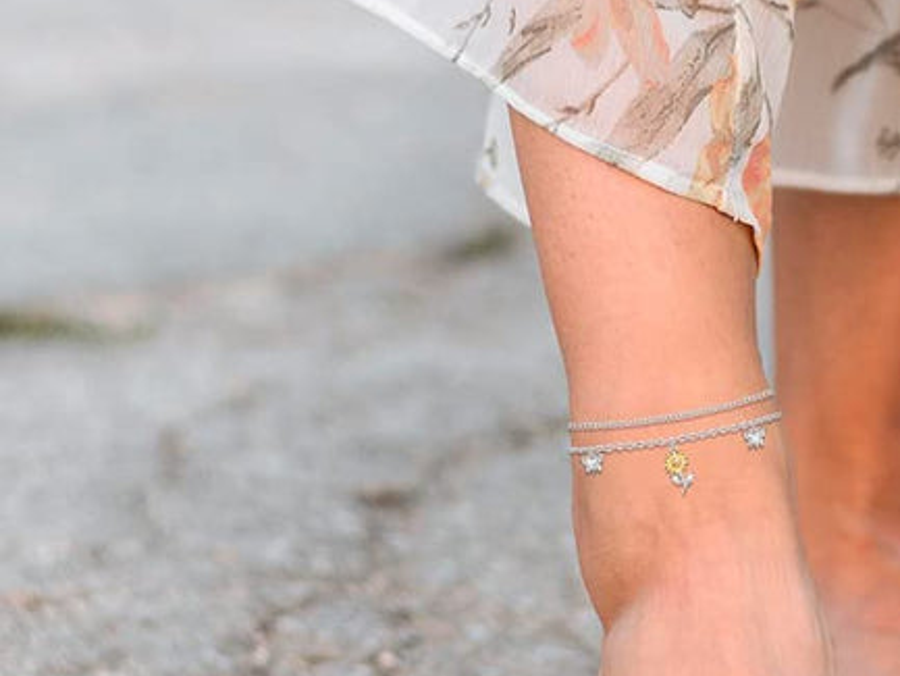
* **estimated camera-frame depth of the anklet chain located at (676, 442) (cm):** 118
